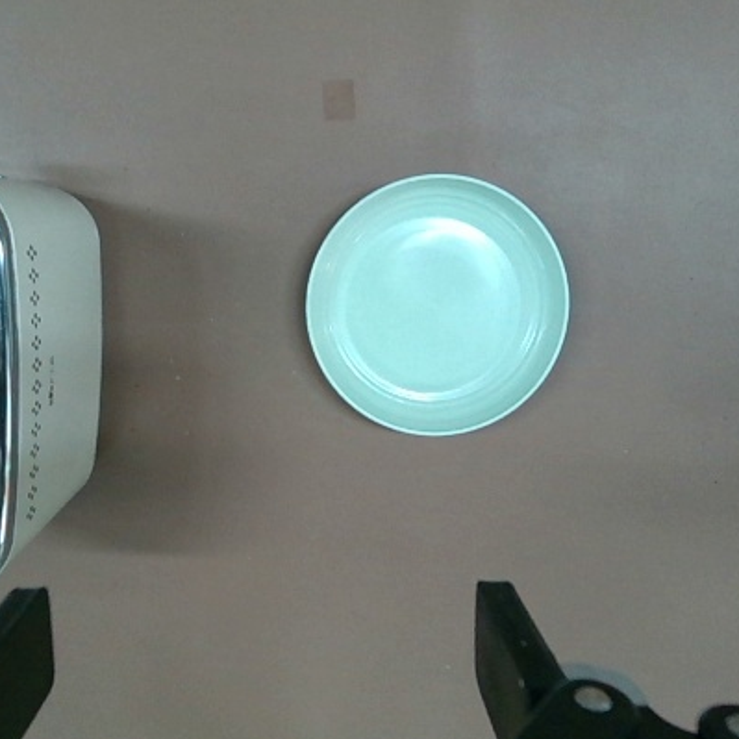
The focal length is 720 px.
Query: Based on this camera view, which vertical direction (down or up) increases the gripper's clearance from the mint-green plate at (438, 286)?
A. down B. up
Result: A
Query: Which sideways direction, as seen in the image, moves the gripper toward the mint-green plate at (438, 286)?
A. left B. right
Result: B
